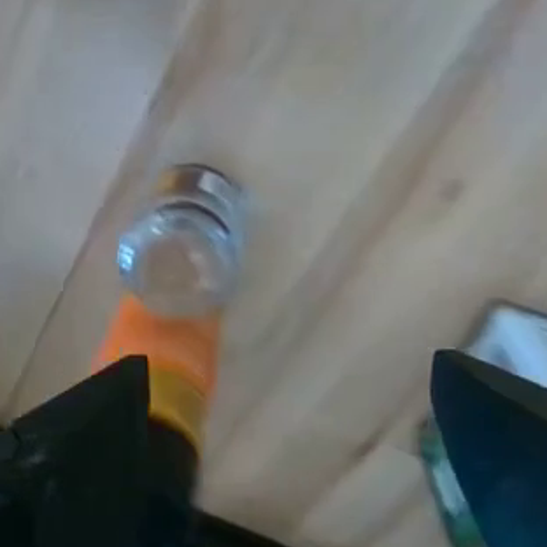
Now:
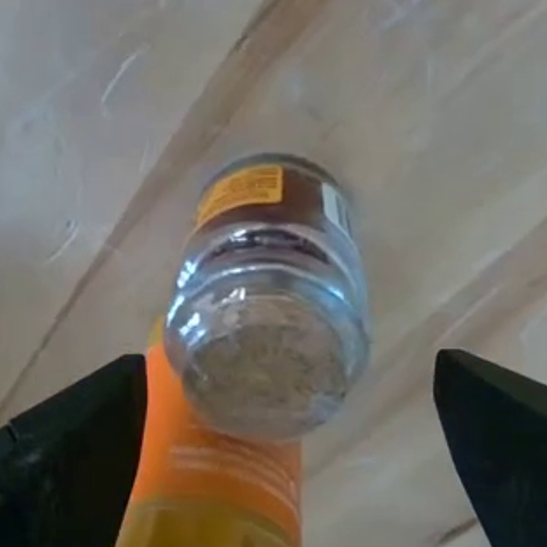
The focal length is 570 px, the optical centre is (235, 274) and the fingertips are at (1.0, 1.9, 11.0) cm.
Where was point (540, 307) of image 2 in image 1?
[374, 257]
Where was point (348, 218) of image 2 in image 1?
[232, 201]
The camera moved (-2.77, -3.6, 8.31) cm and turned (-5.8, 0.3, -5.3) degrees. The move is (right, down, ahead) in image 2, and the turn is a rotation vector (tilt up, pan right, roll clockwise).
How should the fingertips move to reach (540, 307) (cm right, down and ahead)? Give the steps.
In image 1: (374, 257)
Lens distortion: small
Without the rotation = (374, 257) rotated by (5.8, -0.3, 5.3) degrees = (375, 212)
Shift in x = 375 − 540 = -165 px
Pixels from centre = 375 − 235 = 140 px
Depth = (focal length × move right − pixels from centre × move ahead) ÷ shift = (570 × (-2.77) − 140 × 8.31) ÷ (-165) = (-1578.9 − 1163.4) ÷ (-165) = -2742.3 ÷ (-165) = 16.6 cm
Right of the camera = (x − centre x) × depth ÷ focal length = (540 − 235) × 16.6 ÷ 570 = 8.9 cm
Down from the camera = (y − centre y) × depth ÷ focal length = (307 − 274) × 16.6 ÷ 570 = 1.0 cm
Offset = (right, down, depth) − fingertips = (8.9, 1.0, 16.6) − (1.0, 1.9, 11.0) = (7.9, -0.9, 5.6) cm
Would closing now pinch that exact spot? no
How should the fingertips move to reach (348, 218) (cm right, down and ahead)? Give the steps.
In image 1: (232, 201)
Lens distortion: small
Without the rotation = (232, 201) rotated by (5.8, -0.3, 5.3) degrees = (239, 141)
Shift in x = 239 − 348 = -109 px
Pixels from centre = 239 − 235 = 4 px
Depth = (focal length × move right − pixels from centre × move ahead) ÷ shift = (570 × (-2.77) − 4 × 8.31) ÷ (-109) = (-1578.9 − 33.24) ÷ (-109) = -1612.14 ÷ (-109) = 14.8 cm
Right of the camera = (x − centre x) × depth ÷ focal length = (348 − 235) × 14.8 ÷ 570 = 2.9 cm
Down from the camera = (y − centre y) × depth ÷ focal length = (218 − 274) × 14.8 ÷ 570 = -1.5 cm
Offset = (right, down, depth) − fingertips = (2.9, -1.5, 14.8) − (1.0, 1.9, 11.0) = (1.9, -3.4, 3.8) cm
Would closing now pinch that exact spot? no
